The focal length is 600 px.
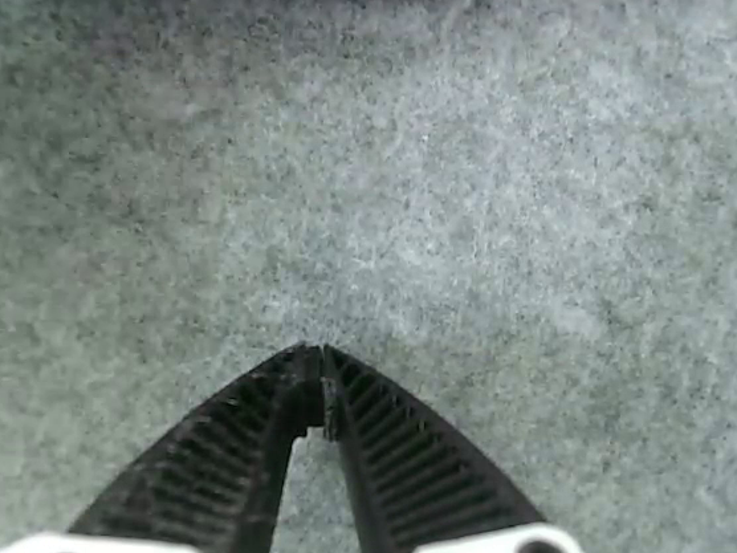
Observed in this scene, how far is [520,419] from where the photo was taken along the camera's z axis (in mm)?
167

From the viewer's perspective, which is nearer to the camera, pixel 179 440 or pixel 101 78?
pixel 179 440

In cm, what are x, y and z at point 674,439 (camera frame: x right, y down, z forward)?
(8.4, 4.5, 16.6)

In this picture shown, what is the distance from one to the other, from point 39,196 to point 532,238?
139 millimetres

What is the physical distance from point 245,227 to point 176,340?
0.121ft

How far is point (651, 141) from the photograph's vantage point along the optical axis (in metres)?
0.171

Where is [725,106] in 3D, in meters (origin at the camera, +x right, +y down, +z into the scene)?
(0.100, -0.047, 0.171)

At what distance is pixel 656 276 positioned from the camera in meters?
0.169

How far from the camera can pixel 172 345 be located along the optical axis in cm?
16.7

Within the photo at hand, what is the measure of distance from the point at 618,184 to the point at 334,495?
0.383ft

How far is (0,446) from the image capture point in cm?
16.5

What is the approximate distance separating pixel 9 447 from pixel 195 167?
3.65 inches

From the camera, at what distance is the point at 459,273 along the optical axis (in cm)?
16.9

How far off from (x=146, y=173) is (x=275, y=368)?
3.08 inches

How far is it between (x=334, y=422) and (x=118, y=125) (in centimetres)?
10.8

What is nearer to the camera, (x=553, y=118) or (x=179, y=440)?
(x=179, y=440)

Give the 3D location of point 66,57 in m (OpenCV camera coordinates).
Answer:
(-0.085, -0.062, 0.171)

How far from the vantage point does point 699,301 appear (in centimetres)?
16.8

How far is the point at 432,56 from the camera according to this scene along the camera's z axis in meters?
0.173

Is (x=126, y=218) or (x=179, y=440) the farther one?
(x=126, y=218)

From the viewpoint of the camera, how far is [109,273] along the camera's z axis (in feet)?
0.551
